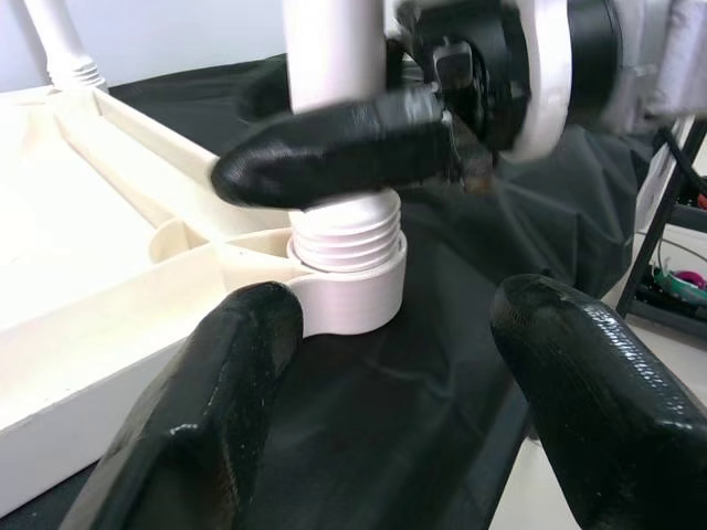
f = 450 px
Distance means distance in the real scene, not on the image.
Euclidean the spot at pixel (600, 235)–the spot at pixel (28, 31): 22.0 inches
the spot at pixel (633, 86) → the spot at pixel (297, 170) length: 3.9 inches
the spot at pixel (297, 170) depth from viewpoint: 4.8 inches
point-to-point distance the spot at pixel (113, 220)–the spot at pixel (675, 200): 38.0 inches
